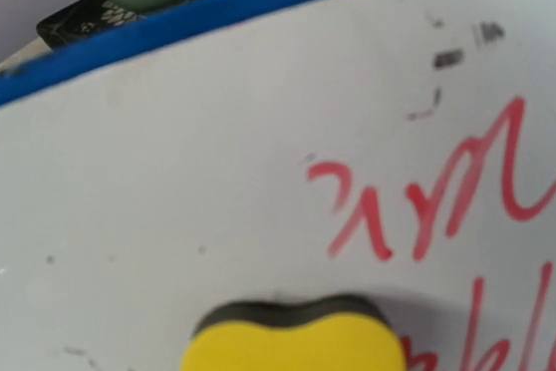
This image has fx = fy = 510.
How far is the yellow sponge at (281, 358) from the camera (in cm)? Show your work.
Physical size ~ 3.4 cm
Endpoints: (183, 358), (405, 358)
Size in the image = 405 - 183 = 222 px
Depth = focal length * physical size / size in the image = 510 * 3.4 / 222 = 7.8 cm
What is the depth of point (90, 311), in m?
0.09
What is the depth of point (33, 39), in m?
0.56
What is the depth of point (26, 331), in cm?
8.8
